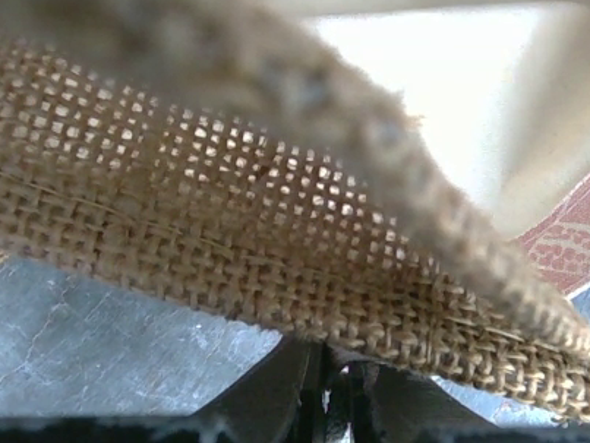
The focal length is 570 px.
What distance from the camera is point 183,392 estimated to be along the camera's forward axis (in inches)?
9.13

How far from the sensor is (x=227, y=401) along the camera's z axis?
8.8cm

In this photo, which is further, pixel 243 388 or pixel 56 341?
pixel 56 341

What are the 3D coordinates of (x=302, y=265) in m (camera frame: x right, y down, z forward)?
(0.001, 0.007, 0.085)

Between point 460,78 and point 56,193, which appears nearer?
point 56,193

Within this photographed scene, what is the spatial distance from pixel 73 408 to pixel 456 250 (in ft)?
0.613

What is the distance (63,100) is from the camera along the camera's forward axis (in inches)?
3.40

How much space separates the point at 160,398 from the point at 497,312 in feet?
0.577

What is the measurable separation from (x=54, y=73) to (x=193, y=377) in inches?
6.64

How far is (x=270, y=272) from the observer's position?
83mm

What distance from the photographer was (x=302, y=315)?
83 mm

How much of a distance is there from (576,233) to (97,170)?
140 millimetres

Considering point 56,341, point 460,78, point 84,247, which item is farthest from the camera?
point 56,341

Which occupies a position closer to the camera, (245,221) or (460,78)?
(245,221)

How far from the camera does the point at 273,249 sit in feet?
0.279

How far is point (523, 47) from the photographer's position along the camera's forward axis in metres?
0.193

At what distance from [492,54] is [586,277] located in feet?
0.263

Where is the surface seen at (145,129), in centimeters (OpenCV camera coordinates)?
(-2.2, -1.4, 8.8)

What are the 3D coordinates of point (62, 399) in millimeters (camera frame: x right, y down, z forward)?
(-85, 66, 215)

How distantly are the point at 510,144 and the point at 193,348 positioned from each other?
14.5cm

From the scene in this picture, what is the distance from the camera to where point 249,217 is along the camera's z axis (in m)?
0.086

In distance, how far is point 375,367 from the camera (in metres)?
0.102

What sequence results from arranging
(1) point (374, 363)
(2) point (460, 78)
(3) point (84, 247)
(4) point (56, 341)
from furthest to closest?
(4) point (56, 341) → (2) point (460, 78) → (1) point (374, 363) → (3) point (84, 247)
